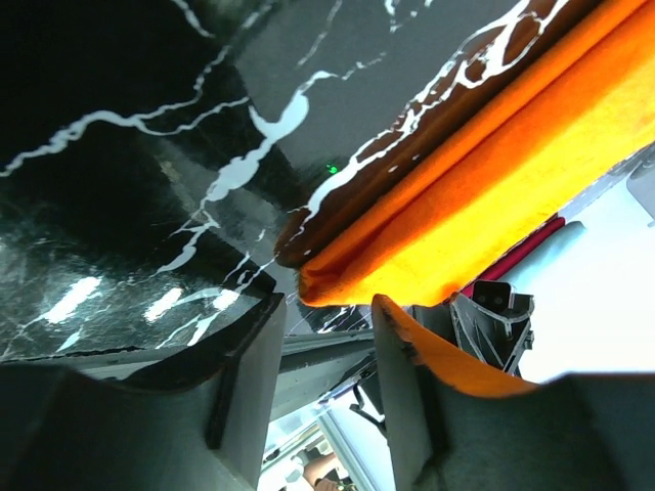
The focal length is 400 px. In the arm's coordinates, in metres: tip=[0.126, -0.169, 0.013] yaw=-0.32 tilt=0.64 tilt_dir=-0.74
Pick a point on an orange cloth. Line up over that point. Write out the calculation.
Orange cloth: at (578, 112)
Going straight down, the gripper lands at: (323, 300)
Offset right in the image ≈ 0.089 m
Offset up in the image ≈ 0.054 m
Image right, in the arm's axes = (cos(yaw), sin(yaw)) = (cos(-0.32), sin(-0.32)) = (0.949, -0.315)
Image up, in the arm's axes = (-sin(yaw), cos(yaw)) = (0.315, 0.949)
Move = offset right * image right + offset up * image up = 0.089 * (0.949, -0.315) + 0.054 * (0.315, 0.949) = (0.101, 0.023) m
Goal = tip + move = (0.126, -0.169) + (0.101, 0.023) = (0.227, -0.146) m
Distance to move = sqrt(0.101^2 + 0.023^2) = 0.104 m
Already lined up (within 0.02 m)? 0.104 >= 0.02, so no
